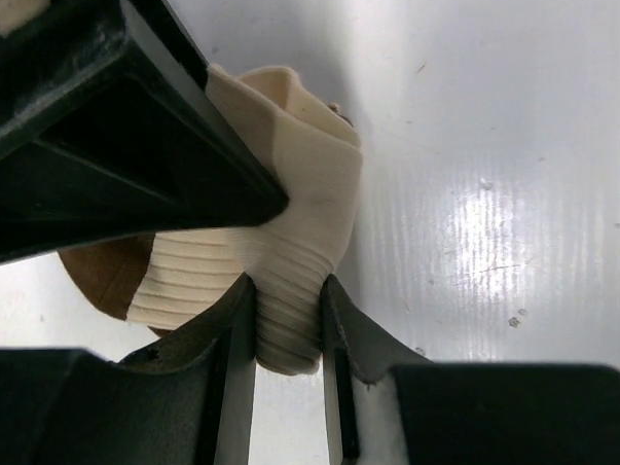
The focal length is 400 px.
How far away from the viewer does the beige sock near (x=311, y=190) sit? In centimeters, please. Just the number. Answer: 13.0
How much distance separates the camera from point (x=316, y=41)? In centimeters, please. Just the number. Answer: 15.6
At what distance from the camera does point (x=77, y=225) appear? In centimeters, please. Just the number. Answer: 10.0
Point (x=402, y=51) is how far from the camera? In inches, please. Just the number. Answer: 5.9
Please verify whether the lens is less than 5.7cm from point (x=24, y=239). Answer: no
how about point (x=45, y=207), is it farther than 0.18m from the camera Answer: no
